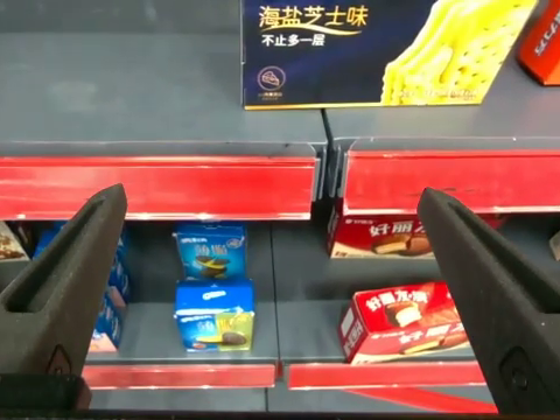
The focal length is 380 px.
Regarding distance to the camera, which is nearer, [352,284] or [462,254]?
[462,254]

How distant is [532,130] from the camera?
24.9 cm

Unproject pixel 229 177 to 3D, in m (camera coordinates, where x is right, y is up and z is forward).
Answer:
(-0.032, 0.020, 0.232)

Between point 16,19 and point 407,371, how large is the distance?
0.626 meters

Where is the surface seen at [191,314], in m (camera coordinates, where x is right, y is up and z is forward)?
(-0.107, -0.126, 0.453)

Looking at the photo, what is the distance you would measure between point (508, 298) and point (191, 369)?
20.75 inches

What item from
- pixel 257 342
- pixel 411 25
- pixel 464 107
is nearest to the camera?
pixel 411 25

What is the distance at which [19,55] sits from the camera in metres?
0.277

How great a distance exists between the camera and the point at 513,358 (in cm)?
8.4

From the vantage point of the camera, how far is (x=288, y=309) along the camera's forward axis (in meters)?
0.596

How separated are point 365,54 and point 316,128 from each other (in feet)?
0.169

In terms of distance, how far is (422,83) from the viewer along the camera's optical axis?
0.249 m

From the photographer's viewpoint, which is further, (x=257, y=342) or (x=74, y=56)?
(x=257, y=342)

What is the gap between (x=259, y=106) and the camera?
0.250m

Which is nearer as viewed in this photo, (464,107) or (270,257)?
(464,107)

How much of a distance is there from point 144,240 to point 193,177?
18.02 inches

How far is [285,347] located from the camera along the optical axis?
1.838ft

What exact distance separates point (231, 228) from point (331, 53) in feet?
1.095

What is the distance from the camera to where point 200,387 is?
612mm

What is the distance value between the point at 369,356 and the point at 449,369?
0.130 meters

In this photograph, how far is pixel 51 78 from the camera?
0.261 m

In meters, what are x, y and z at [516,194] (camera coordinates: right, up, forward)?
(0.150, 0.010, 0.255)

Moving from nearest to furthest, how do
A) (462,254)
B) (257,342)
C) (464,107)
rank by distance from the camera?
1. (462,254)
2. (464,107)
3. (257,342)
